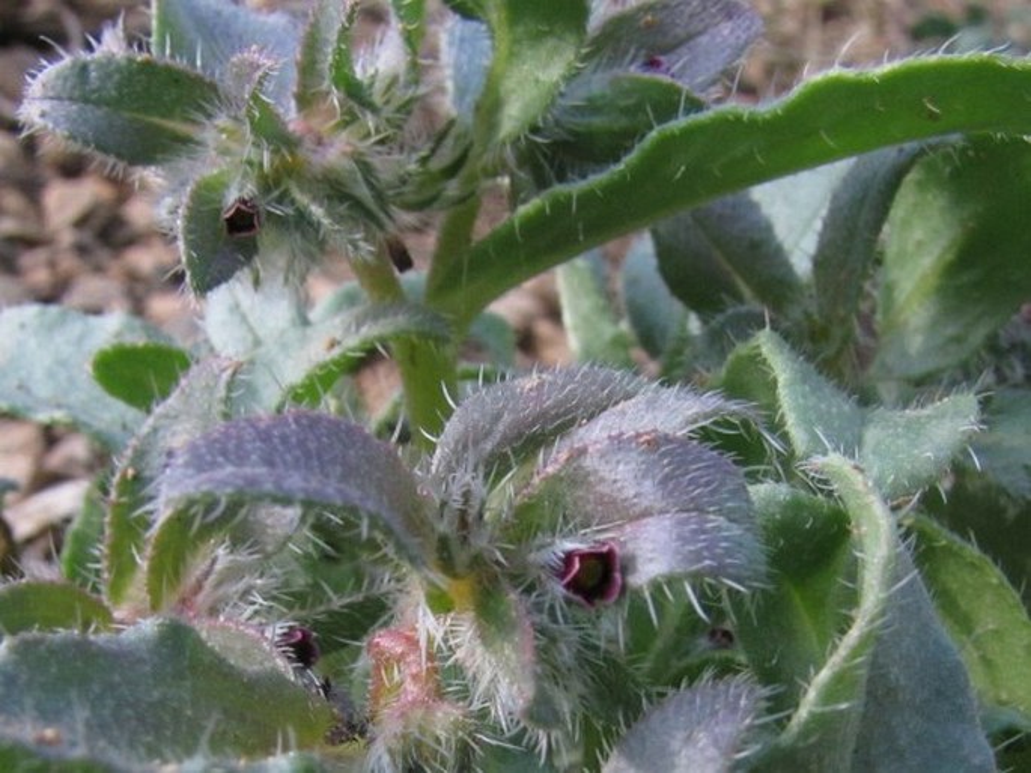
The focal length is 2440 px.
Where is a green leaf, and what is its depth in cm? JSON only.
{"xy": [280, 477], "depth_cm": 16.2}
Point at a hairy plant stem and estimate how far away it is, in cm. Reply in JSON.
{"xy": [413, 357], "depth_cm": 22.4}
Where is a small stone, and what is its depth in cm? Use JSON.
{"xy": [77, 202], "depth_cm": 36.3}
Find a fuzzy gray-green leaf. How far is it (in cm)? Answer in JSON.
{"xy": [122, 106], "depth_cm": 20.3}
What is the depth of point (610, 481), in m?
0.173
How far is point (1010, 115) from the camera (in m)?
0.207
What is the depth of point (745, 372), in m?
0.209
